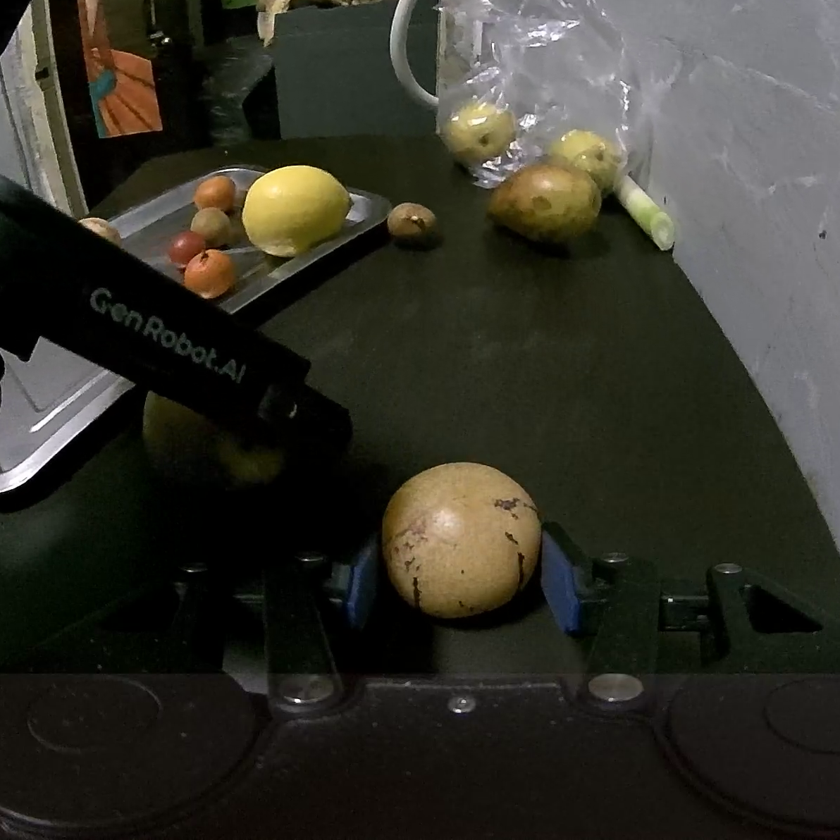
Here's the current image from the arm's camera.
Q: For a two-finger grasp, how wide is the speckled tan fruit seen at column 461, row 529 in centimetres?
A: 4.1cm
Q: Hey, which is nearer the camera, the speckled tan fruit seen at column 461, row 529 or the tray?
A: The speckled tan fruit
